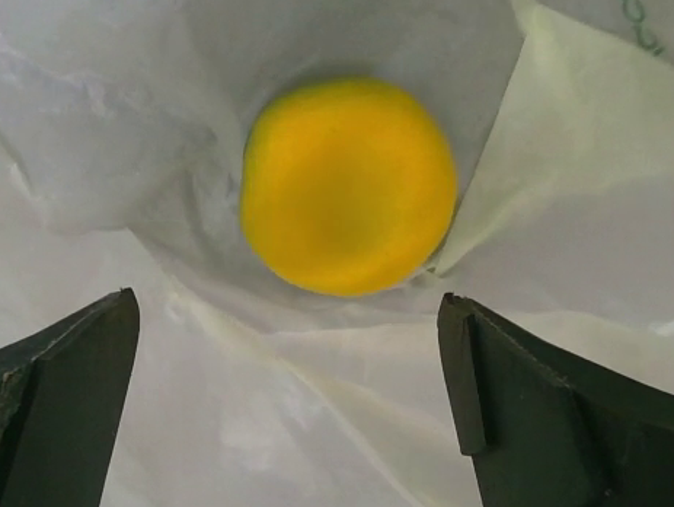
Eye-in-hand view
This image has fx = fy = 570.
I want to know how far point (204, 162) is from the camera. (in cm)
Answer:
Close to 21.6cm.
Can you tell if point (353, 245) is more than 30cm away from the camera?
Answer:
No
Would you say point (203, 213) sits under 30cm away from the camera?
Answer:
Yes
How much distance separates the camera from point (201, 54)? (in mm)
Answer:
I'd estimate 200mm.
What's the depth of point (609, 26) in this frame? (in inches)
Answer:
It's roughly 8.7in from the lens.
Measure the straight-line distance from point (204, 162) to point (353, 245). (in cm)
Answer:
approx 6.5cm
